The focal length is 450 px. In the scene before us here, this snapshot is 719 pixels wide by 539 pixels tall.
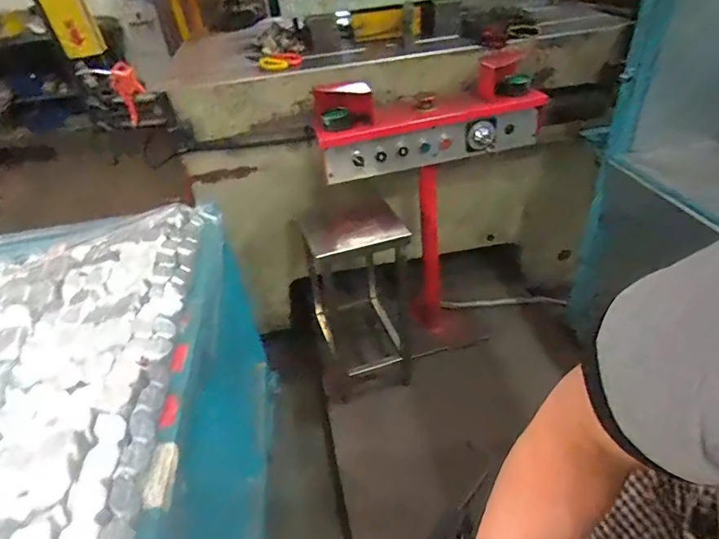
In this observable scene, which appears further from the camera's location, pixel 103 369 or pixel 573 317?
pixel 573 317

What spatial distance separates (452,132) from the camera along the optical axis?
112.8cm

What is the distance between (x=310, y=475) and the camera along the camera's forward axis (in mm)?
1313

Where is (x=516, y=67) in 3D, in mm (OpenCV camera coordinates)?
(422, -545, 1221)

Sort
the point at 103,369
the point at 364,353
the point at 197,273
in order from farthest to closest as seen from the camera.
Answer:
1. the point at 364,353
2. the point at 197,273
3. the point at 103,369

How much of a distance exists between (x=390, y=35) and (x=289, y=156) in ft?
1.589

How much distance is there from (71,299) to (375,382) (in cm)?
85.2

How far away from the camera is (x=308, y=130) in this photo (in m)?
1.196

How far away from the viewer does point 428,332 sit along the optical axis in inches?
57.43

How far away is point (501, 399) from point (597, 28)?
1187 millimetres

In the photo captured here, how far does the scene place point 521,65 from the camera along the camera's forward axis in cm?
123.1

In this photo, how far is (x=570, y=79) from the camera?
4.811 feet

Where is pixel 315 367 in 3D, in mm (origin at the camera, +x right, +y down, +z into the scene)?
(-154, 346, 1601)

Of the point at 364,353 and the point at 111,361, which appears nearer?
the point at 111,361

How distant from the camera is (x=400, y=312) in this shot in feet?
4.861

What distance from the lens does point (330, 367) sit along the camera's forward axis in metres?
1.512

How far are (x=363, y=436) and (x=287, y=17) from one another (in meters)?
1.276

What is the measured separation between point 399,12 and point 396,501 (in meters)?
1.383

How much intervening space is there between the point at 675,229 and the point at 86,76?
1.584 metres

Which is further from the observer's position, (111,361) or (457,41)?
(457,41)

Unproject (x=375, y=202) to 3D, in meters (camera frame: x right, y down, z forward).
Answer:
(0.048, -0.203, 1.369)

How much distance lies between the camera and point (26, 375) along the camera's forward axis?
29.14 inches

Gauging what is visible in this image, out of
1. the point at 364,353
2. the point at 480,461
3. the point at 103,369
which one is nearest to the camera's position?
the point at 103,369
